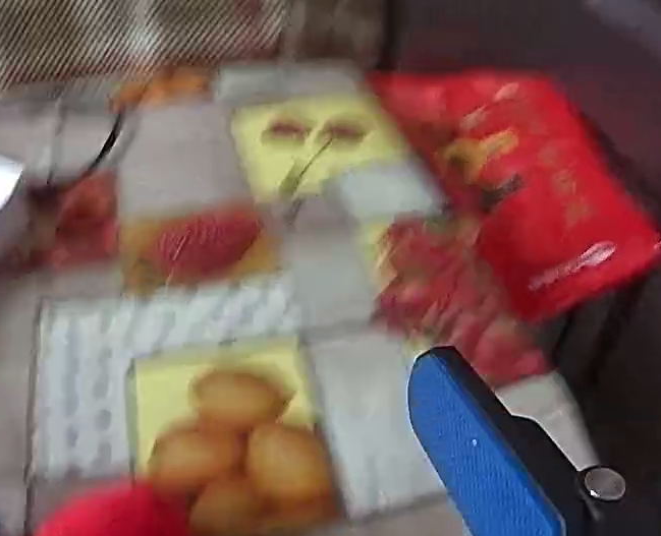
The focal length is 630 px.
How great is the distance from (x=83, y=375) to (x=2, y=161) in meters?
0.26

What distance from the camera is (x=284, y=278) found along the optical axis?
0.41 metres

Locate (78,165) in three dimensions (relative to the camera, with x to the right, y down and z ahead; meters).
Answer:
(-0.207, -0.084, 0.486)

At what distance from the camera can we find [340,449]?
32.1 centimetres

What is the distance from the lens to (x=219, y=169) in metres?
0.49

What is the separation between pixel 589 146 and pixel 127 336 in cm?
54.1

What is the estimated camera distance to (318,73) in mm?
602

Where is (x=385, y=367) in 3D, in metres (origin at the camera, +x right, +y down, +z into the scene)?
(0.033, 0.057, 0.360)

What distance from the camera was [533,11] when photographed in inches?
27.98

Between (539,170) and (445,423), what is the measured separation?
0.60m

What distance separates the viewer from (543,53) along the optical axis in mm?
715

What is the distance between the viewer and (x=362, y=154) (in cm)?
50.9

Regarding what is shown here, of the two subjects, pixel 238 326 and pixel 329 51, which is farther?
pixel 329 51

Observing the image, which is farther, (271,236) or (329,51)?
(329,51)

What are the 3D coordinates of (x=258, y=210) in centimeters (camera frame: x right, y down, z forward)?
(-5.2, -4.2, 45.3)

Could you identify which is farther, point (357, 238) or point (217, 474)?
point (357, 238)

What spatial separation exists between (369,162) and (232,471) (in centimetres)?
27.7

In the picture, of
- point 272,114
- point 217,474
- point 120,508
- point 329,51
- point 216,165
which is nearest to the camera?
point 120,508

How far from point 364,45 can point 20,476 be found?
59.3cm

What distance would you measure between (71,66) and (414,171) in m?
0.42

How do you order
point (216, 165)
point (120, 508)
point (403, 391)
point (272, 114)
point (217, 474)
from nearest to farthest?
1. point (120, 508)
2. point (217, 474)
3. point (403, 391)
4. point (216, 165)
5. point (272, 114)

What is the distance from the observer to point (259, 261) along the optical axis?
1.366 ft

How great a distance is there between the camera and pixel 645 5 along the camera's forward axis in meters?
0.53
